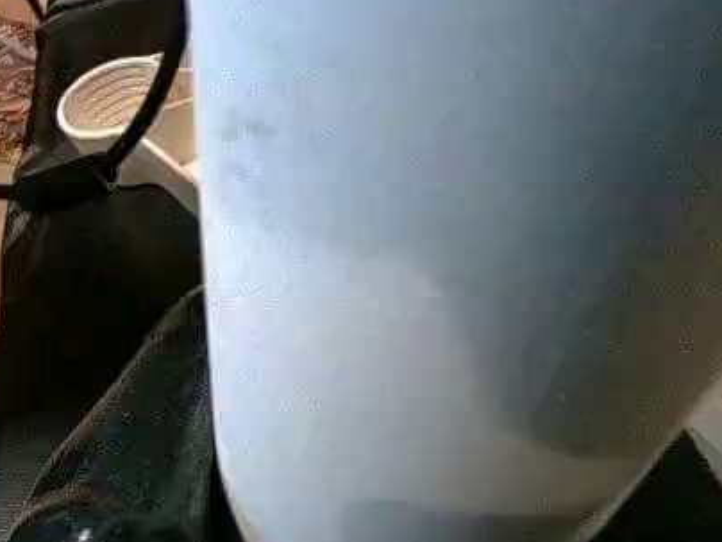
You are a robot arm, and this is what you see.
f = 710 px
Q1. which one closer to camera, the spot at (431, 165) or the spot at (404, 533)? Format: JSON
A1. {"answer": "spot at (431, 165)"}

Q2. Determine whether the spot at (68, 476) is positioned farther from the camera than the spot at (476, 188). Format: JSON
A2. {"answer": true}

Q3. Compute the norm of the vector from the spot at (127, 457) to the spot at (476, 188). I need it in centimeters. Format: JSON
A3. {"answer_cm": 4.6}

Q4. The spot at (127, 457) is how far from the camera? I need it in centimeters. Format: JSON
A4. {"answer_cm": 6.8}

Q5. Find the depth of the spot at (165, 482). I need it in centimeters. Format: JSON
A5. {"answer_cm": 6.6}

